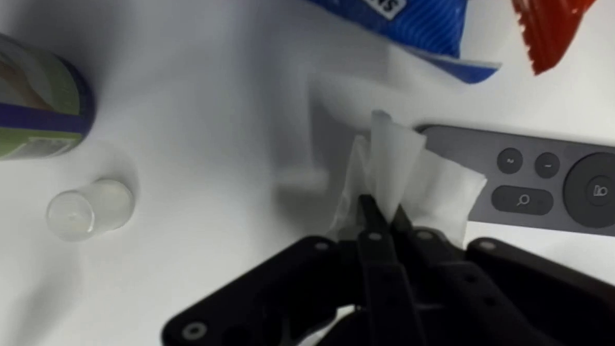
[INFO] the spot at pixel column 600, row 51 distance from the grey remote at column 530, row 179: 0.08 m.
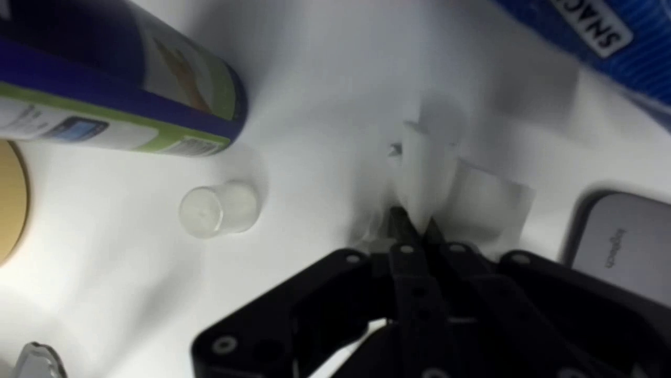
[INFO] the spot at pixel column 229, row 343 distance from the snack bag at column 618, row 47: 0.13 m.
